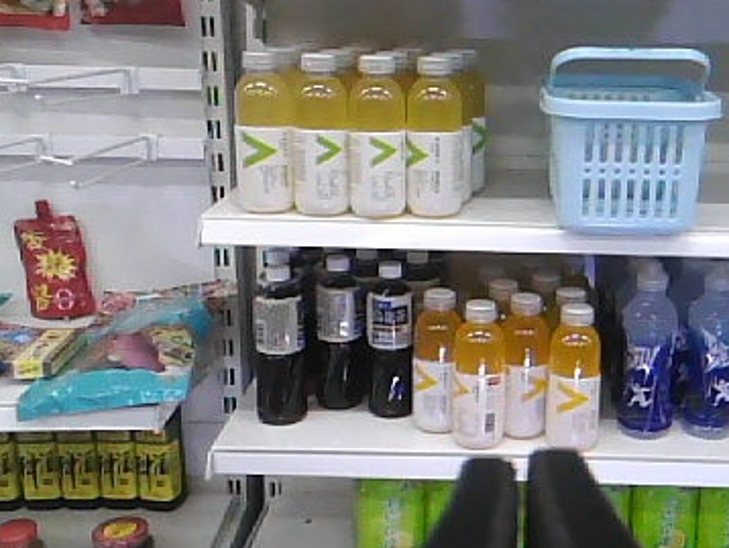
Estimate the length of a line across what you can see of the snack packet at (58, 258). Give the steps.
Physical size ≈ 8.6 cm
Edge pixels: (25, 265), (85, 253)
Size in the image = √((85 - 25)² + (265 - 253)²) = 61 px
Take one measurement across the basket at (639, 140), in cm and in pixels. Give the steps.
Physical size ≈ 16.7 cm
Edge pixels: (550, 140), (703, 140)
Size in the image = 703 - 550 = 153 px
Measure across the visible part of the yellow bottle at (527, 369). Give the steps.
Physical size ≈ 18.7 cm
Edge pixels: (526, 292), (529, 436)
Size in the image = √((529 - 526)² + (436 - 292)²) = 144 px
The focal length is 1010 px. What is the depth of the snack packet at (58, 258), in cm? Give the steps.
Depth = focal length × physical size / size in the image = 1010 × 8.6 / 61 = 142.4 cm
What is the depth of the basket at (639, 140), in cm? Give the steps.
Depth = focal length × physical size / size in the image = 1010 × 16.7 / 153 = 110.2 cm
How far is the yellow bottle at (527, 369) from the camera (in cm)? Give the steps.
Depth = focal length × physical size / size in the image = 1010 × 18.7 / 144 = 131.2 cm
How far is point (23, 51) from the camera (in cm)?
140.6
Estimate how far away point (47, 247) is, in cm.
148.9
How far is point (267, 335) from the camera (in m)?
1.280
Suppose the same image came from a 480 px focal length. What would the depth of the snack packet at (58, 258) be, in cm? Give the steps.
Depth = focal length × physical size / size in the image = 480 × 8.6 / 61 = 67.7 cm
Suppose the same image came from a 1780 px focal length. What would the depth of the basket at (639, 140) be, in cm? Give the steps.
Depth = focal length × physical size / size in the image = 1780 × 16.7 / 153 = 194.3 cm
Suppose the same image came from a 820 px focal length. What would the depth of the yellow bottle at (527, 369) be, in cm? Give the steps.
Depth = focal length × physical size / size in the image = 820 × 18.7 / 144 = 106.5 cm
